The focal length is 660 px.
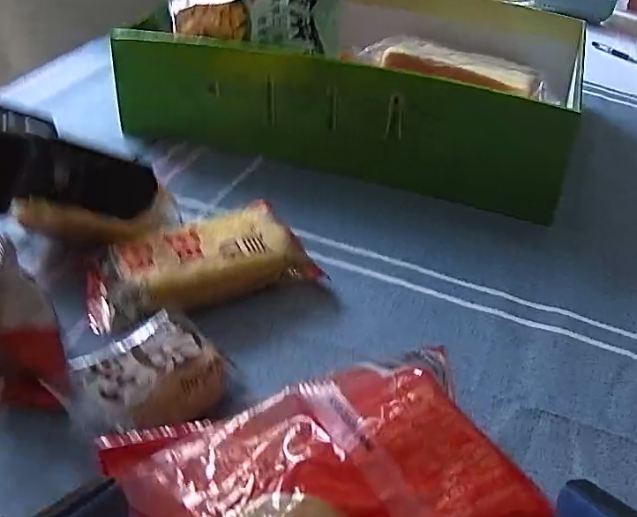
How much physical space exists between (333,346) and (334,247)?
0.215 ft

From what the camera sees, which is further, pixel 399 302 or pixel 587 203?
pixel 587 203

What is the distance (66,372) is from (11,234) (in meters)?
0.125

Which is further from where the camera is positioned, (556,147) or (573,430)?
(556,147)

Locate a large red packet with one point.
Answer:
(360,503)

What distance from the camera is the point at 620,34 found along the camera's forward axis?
996 mm

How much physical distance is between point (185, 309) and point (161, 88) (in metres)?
0.169

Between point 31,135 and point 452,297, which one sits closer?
point 31,135

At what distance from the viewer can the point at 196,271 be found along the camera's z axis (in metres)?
0.261

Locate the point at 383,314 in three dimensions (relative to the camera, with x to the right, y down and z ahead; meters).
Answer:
(0.027, 0.023, 0.273)

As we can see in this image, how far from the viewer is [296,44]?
34.3cm

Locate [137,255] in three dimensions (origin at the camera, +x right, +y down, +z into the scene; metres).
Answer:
(-0.075, -0.002, 0.264)

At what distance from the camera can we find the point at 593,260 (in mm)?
311

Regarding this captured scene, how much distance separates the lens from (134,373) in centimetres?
21.0

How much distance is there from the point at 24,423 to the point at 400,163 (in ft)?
0.740

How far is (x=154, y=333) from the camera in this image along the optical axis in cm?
22.5

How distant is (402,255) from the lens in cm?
30.7

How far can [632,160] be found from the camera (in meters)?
0.404
